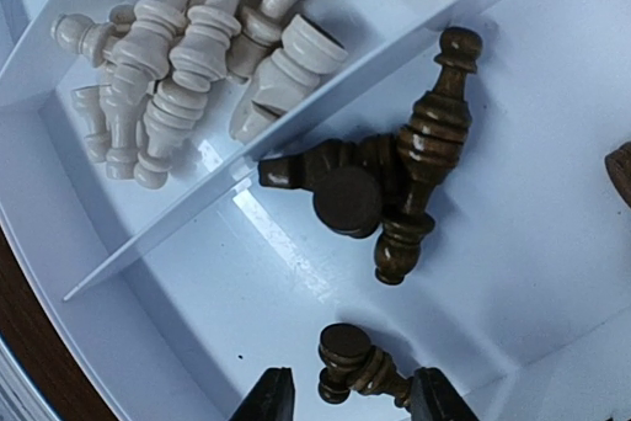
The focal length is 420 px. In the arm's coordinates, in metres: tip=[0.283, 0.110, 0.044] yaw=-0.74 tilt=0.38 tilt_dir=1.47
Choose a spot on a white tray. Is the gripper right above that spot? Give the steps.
White tray: at (207, 281)
Where the gripper would land: (370, 344)
Error right in the picture: about -0.059 m
Error up in the picture: about 0.011 m
Picture right, in the arm's axes = (cos(yaw), sin(yaw)) = (cos(-0.74), sin(-0.74)) = (0.738, -0.674)
Picture up, in the arm's axes = (-sin(yaw), cos(yaw)) = (0.674, 0.738)
Move = error right * picture right + error up * picture up = -0.059 * (0.738, -0.674) + 0.011 * (0.674, 0.738) = (-0.036, 0.048) m
Target = tip + move = (0.283, 0.110) + (-0.036, 0.048) = (0.247, 0.158) m
Length of the move = sqrt((-0.036)^2 + 0.048^2) = 0.060 m
Lined up (within 0.02 m)? 0.060 >= 0.02, so no
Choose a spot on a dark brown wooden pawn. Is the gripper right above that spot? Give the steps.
Dark brown wooden pawn: at (431, 142)
Where the gripper would land: (370, 344)
Error right in the picture: about 0.016 m
Error up in the picture: about 0.059 m
Picture right, in the arm's axes = (cos(yaw), sin(yaw)) = (cos(-0.74), sin(-0.74)) = (0.738, -0.674)
Picture up, in the arm's axes = (-sin(yaw), cos(yaw)) = (0.674, 0.738)
Move = error right * picture right + error up * picture up = 0.016 * (0.738, -0.674) + 0.059 * (0.674, 0.738) = (0.052, 0.033) m
Target = tip + move = (0.283, 0.110) + (0.052, 0.033) = (0.335, 0.143) m
Length of the move = sqrt(0.052^2 + 0.033^2) = 0.062 m
Lined up (within 0.02 m)? 0.062 >= 0.02, so no
